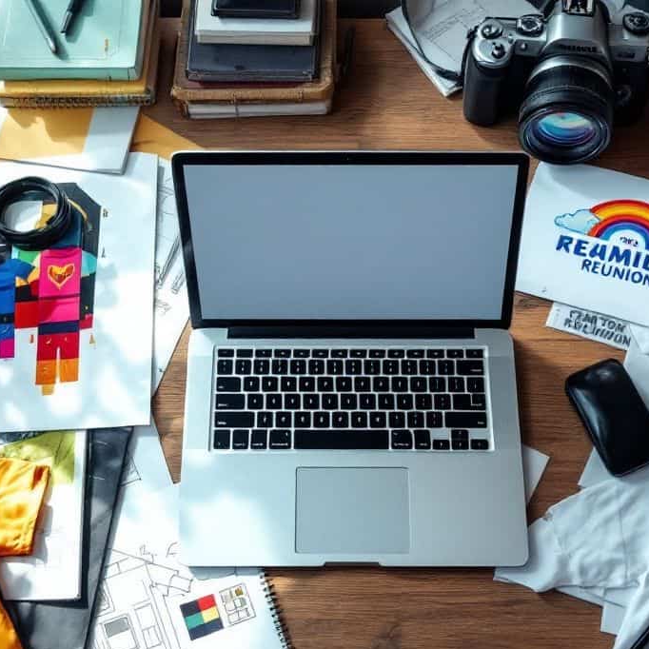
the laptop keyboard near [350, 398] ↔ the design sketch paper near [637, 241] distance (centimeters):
35
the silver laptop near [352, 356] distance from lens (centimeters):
149
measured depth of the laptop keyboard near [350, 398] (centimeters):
148
